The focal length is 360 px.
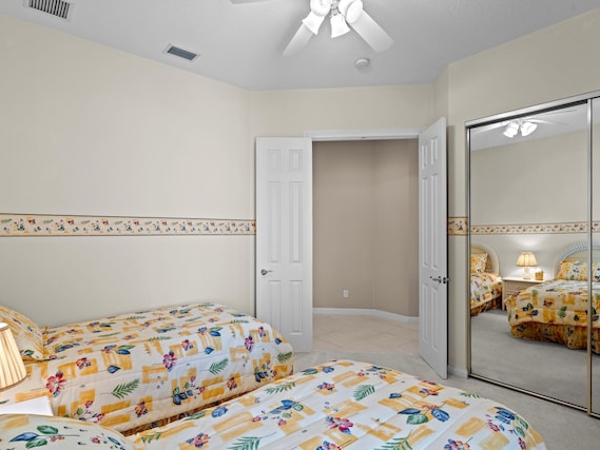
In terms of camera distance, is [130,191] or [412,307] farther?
[412,307]

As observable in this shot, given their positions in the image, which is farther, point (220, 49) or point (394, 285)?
point (394, 285)

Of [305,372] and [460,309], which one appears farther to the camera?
[460,309]

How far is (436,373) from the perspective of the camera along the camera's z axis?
3.30 metres

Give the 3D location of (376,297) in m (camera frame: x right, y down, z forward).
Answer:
(1.15, 1.10, 5.50)

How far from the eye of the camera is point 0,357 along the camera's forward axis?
116 centimetres

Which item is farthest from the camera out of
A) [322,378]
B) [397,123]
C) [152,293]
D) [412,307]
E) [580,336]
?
[412,307]

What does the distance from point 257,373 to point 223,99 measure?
266 cm

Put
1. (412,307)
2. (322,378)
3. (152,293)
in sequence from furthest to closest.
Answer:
1. (412,307)
2. (152,293)
3. (322,378)

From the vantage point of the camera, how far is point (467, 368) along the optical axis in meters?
3.24

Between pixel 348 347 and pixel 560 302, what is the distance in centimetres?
202

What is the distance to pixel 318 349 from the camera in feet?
12.8

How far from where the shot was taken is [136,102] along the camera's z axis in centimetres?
311

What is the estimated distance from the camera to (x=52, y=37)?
105 inches

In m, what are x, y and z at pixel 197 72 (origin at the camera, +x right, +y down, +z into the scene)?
(-0.99, -1.48, 3.45)

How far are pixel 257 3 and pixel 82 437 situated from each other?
2515mm

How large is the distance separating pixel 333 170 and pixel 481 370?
3372 mm

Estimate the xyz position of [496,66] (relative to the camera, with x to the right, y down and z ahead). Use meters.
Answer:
(1.63, -1.32, 3.08)

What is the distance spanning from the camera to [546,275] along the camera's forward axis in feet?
9.19

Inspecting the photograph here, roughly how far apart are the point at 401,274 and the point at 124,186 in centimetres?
378

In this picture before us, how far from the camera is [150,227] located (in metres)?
3.18

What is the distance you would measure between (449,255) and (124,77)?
3281 mm

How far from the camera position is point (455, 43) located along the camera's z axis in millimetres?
2985
